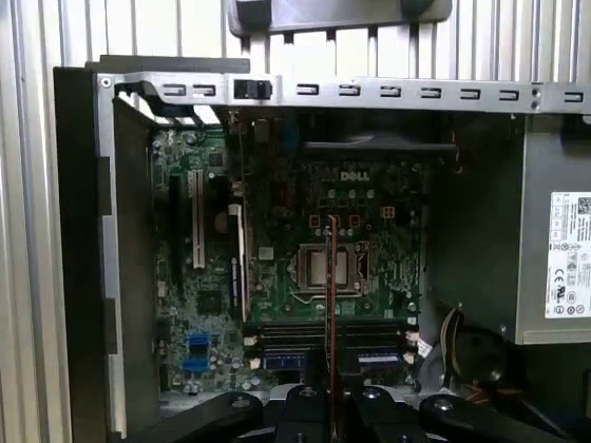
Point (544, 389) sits thirty-six centimetres from the camera.
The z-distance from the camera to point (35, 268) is thirty-eight centimetres.
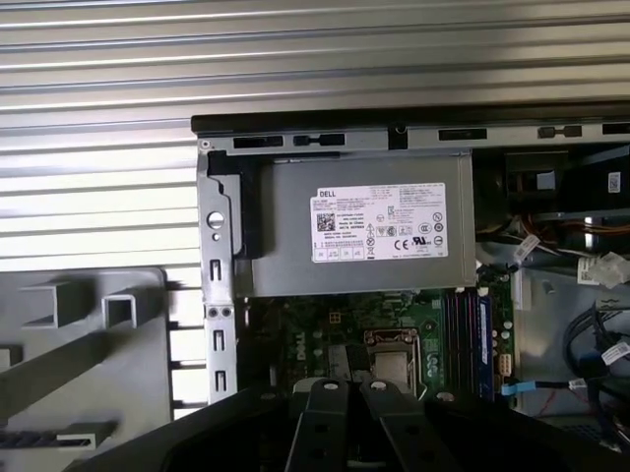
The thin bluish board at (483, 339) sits thirty-five centimetres from the camera.
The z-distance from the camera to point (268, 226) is twenty-two centimetres.
